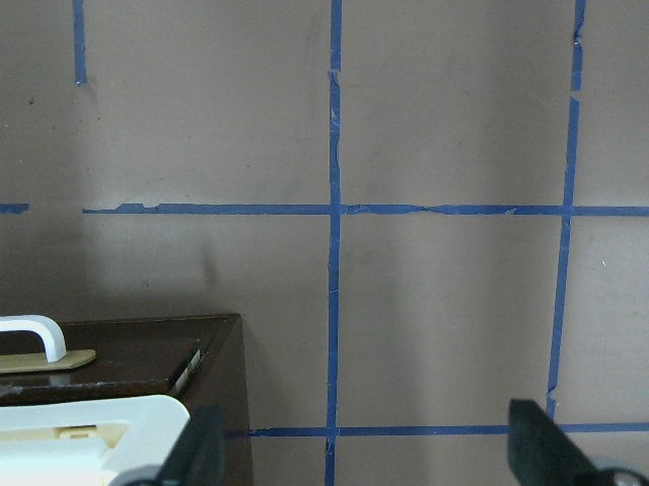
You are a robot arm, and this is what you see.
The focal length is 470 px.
1. From the camera, how far is point <408, 276>? I need it in inches.
19.1 inches
2. which one closer to camera, point <73, 452> or point <348, 461>?
point <73, 452>
3. How far from the camera would you say point <624, 86> is? I need it in inches.
18.4 inches
4. Depth check: is point <8, 419> in front of point <32, 193> from the camera's point of view? Write 1 for yes and 0 for no.
1
5. Estimate depth: point <448, 82>. I need it in inches.
18.1 inches
